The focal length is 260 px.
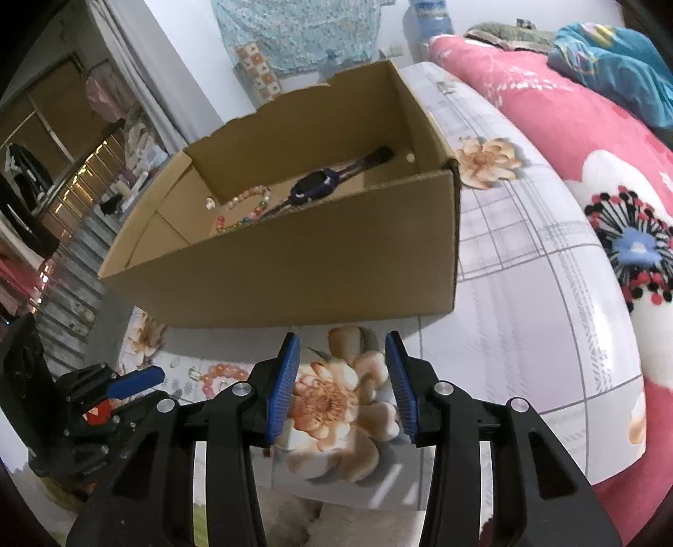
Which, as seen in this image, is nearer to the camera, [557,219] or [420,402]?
[420,402]

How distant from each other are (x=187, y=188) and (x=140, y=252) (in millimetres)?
118

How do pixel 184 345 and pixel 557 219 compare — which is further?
pixel 184 345

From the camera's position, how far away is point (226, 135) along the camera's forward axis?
0.263 meters

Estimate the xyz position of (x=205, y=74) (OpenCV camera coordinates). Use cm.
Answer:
(-96.6, -141.3, 119.0)

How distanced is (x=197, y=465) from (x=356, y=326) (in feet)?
0.650

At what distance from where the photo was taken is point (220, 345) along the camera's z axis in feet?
0.700

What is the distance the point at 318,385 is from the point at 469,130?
0.304 m

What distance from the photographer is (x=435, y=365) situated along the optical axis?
14.6 centimetres

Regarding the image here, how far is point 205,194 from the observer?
32.7 centimetres

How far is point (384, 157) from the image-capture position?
266 mm

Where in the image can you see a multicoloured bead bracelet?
(248, 208)

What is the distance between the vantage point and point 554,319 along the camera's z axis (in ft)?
0.380

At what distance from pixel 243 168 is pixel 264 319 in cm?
22.4

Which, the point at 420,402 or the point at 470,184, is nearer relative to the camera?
the point at 420,402

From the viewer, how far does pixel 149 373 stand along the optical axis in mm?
153

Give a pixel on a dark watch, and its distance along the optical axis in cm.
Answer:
(316, 187), 25.9 cm

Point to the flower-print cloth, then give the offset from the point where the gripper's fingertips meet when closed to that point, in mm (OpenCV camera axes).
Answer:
(526,303), offset (113, -20, 3)

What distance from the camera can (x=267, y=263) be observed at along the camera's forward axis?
0.384 feet

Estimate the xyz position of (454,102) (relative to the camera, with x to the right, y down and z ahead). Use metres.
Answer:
(0.160, -0.253, 0.289)
